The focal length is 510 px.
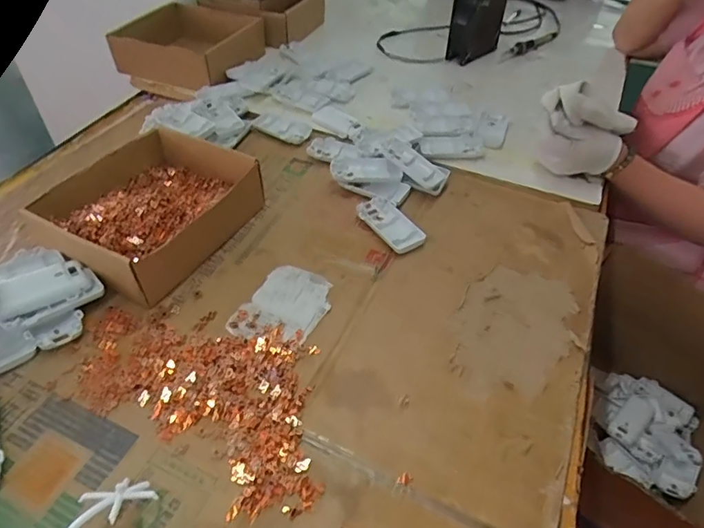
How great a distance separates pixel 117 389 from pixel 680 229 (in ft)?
2.45

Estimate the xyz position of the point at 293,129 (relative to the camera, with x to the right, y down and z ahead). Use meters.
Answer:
(-0.089, -0.205, 0.772)

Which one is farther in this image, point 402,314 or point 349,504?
point 402,314

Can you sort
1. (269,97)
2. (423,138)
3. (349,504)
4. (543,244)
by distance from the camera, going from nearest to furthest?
(349,504), (543,244), (423,138), (269,97)

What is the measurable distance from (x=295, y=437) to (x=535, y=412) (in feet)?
0.73

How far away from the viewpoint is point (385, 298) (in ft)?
1.81

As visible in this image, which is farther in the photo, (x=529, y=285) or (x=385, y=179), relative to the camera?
(x=385, y=179)

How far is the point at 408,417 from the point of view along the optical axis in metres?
0.46

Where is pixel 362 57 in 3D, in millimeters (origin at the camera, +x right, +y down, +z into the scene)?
(18, -369, 906)

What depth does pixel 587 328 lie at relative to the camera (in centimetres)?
54.3

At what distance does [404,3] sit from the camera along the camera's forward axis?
44.53 inches

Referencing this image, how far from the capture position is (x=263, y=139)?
0.76m

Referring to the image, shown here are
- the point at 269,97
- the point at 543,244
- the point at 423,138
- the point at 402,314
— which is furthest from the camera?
the point at 269,97

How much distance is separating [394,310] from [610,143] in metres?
0.37

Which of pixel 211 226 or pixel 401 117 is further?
pixel 401 117

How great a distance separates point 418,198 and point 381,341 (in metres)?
0.24

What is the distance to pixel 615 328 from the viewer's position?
0.85 meters

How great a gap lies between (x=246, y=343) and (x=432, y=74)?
2.009ft

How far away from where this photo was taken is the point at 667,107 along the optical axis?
79.0cm

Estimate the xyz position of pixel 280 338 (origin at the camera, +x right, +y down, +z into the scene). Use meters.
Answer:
(-0.072, 0.076, 0.514)

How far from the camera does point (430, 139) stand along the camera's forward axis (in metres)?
0.74

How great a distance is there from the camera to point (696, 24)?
86.3 cm

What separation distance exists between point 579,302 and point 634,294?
317 mm
